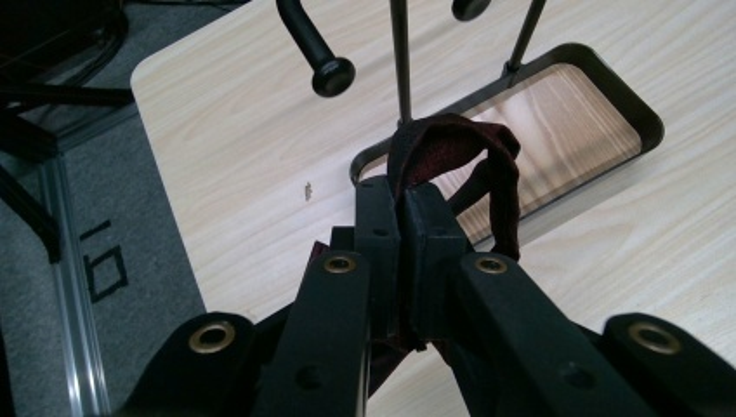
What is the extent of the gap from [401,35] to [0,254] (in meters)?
1.426

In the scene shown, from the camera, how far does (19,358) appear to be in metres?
0.977

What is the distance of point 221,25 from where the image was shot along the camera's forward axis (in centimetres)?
37.9

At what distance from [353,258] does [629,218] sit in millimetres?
262

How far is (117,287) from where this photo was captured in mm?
997

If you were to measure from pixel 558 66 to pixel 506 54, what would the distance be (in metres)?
0.044

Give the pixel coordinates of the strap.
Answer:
(450, 148)

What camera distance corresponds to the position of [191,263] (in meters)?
0.303

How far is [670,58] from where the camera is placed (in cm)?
29.4

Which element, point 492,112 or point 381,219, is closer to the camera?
point 381,219

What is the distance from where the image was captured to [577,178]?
0.268 m

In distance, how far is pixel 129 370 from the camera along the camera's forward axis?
3.025ft

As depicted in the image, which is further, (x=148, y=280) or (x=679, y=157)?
(x=148, y=280)

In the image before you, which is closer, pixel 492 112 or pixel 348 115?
pixel 492 112

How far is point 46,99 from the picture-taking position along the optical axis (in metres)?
1.050

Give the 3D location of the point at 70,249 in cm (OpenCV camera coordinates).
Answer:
(-84.3, 11.5, 105.7)

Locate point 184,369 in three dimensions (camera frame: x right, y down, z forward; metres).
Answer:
(-0.027, 0.024, 0.055)

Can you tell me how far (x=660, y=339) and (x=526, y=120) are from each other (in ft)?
0.827
